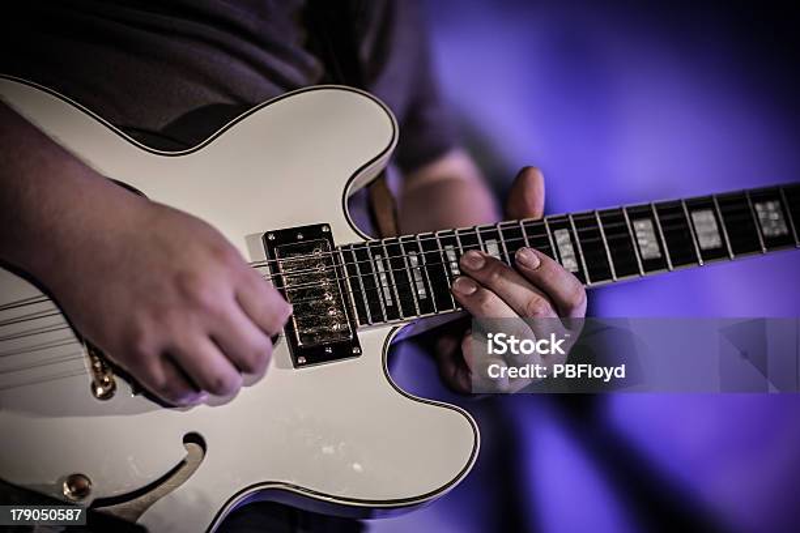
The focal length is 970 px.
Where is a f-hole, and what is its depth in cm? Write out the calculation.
Pixel: (158, 486)
Edges: (109, 514), (205, 447)
Apparent span = sqrt((205 - 109)^2 + (514 - 447)^2) = 117 px
Actual span: about 7.0 cm
Depth = focal length * actual span / apparent span = 970 * 7.0 / 117 = 58.0 cm
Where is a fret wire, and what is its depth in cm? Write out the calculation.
Pixel: (426, 274)
Edges: (416, 235), (437, 311)
Apparent span = sqrt((437 - 416)^2 + (311 - 235)^2) = 79 px
Actual span: about 5.4 cm
Depth = focal length * actual span / apparent span = 970 * 5.4 / 79 = 66.3 cm
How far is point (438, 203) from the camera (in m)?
0.861
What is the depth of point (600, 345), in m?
0.745
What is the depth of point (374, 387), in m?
0.622
